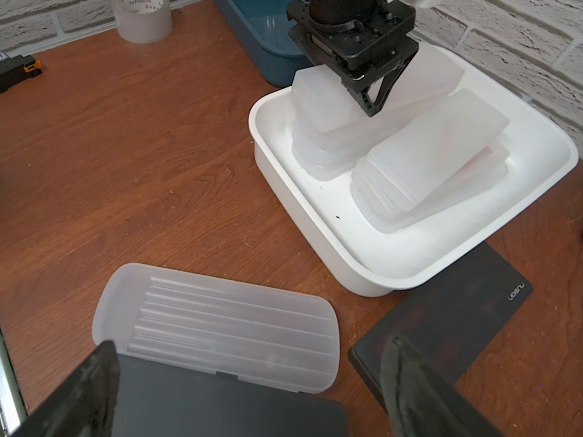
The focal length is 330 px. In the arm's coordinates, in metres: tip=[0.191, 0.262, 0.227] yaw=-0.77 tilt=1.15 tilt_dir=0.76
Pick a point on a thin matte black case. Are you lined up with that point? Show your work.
Thin matte black case: pixel (227, 420)
Going straight down, the gripper lands at: (230, 418)
Gap right in the image ~ -0.002 m
Gap up in the image ~ -0.001 m
Image right, in the arm's axes = (cos(yaw), sin(yaw)) = (cos(-0.77), sin(-0.77)) = (0.718, -0.696)
Image up, in the arm's axes = (-sin(yaw), cos(yaw)) = (0.696, 0.718)
Move = gap right * image right + gap up * image up = -0.002 * (0.718, -0.696) + (-0.001) * (0.696, 0.718) = (-0.002, 0.001) m
New position = tip + move = (0.191, 0.262) + (-0.002, 0.001) = (0.189, 0.263) m
Distance to move = sqrt((-0.002)**2 + 0.001**2) = 0.002 m
Lined up (within 0.02 m)? 0.002 < 0.02, so yes
